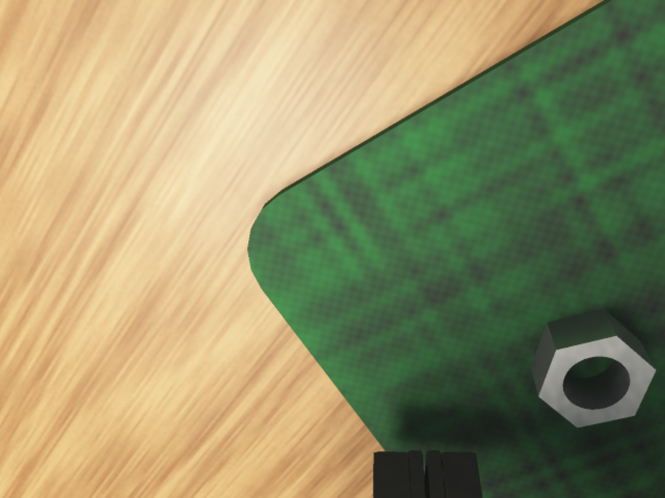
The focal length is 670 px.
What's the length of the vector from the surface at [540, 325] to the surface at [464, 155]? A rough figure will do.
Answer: 33 mm
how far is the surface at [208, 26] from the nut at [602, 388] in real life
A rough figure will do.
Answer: 86 mm
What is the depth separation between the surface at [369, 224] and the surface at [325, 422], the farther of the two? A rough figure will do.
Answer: 22 mm
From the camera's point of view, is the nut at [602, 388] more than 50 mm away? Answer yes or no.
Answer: yes
